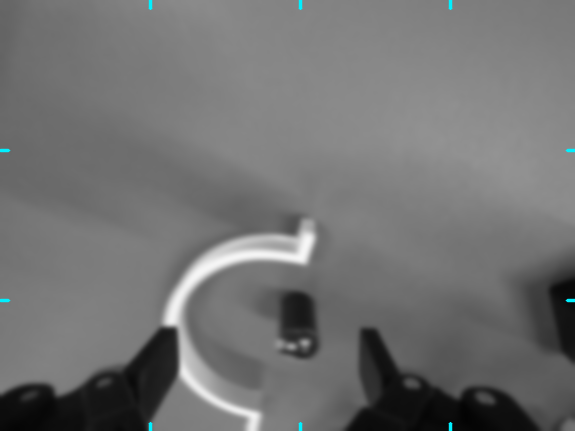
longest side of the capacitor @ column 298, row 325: 0.053 metres.
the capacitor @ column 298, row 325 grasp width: 0.026 metres.
